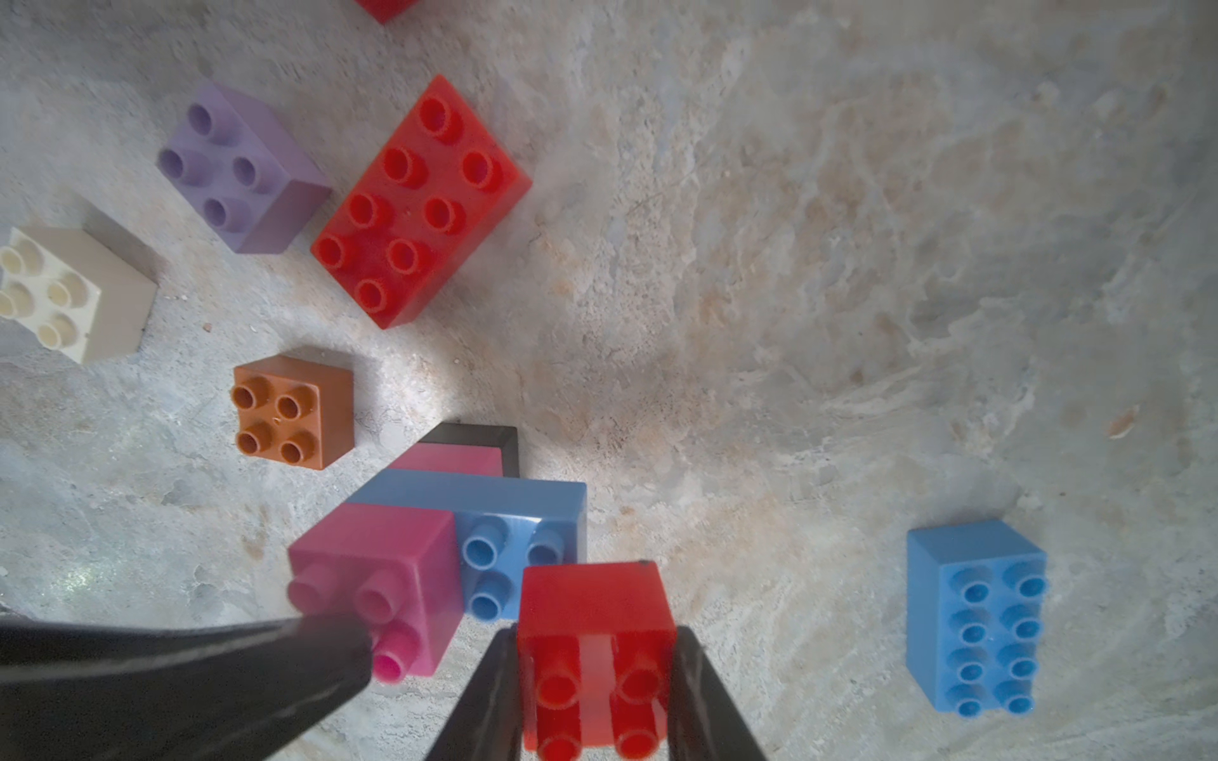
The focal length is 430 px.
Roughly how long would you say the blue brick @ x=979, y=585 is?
6.6 cm
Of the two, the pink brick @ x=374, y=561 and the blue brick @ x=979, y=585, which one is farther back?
the blue brick
